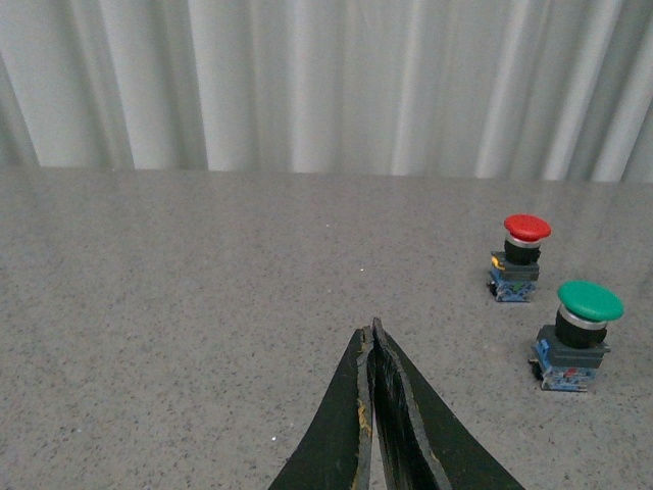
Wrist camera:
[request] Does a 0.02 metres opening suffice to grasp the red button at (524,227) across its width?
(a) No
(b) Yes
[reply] a
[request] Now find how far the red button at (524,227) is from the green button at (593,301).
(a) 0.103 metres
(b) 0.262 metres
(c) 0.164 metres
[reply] a
